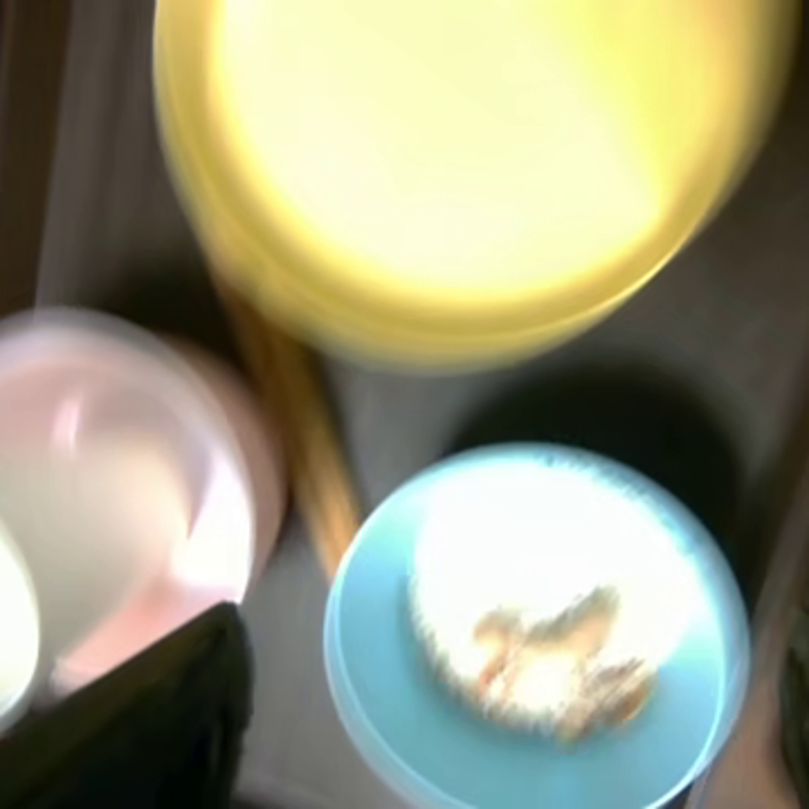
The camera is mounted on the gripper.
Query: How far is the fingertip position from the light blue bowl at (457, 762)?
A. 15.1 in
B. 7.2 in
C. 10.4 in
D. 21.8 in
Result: B
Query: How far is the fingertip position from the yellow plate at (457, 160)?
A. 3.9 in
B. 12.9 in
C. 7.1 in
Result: C
